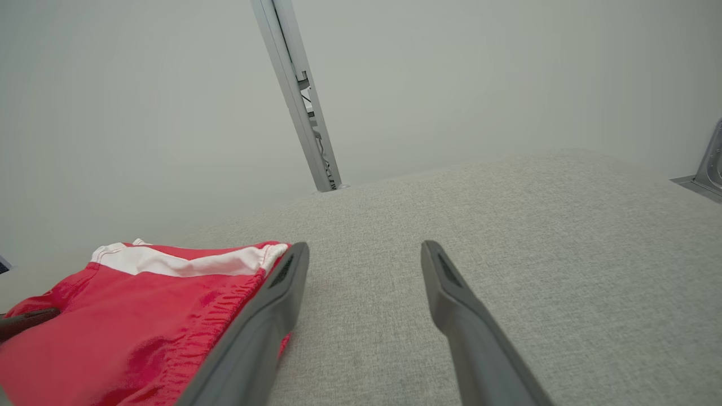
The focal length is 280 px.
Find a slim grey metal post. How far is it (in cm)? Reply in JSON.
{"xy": [299, 96], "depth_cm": 58.9}
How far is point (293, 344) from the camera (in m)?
0.19
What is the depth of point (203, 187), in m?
0.67
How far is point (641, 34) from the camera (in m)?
0.52
